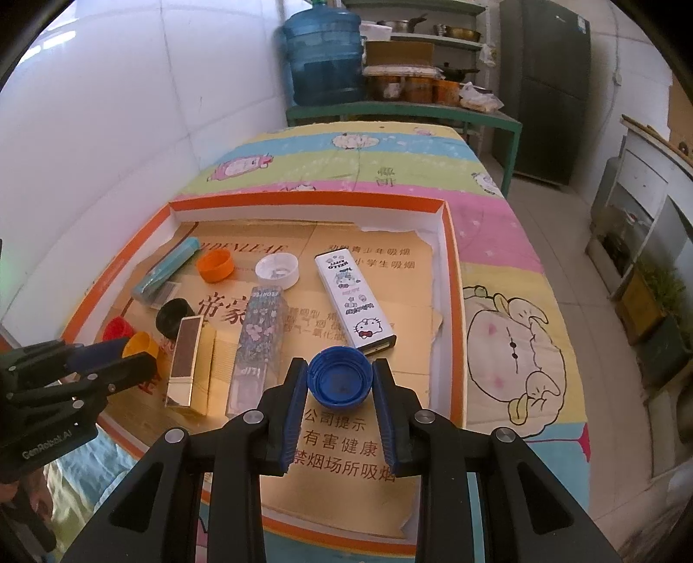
The blue cap at (340, 377) lies at roughly 12 centimeters from the camera.
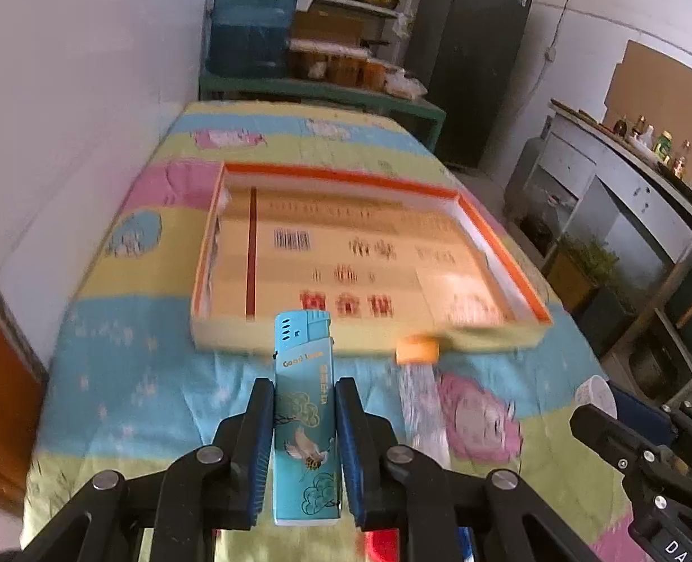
The orange-rimmed cardboard tray at (242, 339) lies at roughly 21 centimeters from the camera.
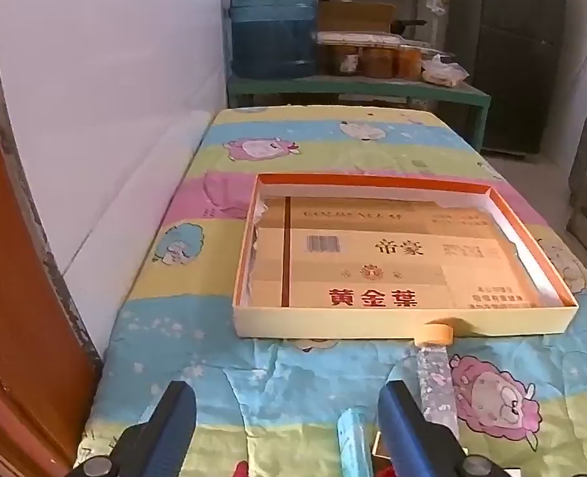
The tray at (396, 326) lies at roughly 29 centimeters from the camera.
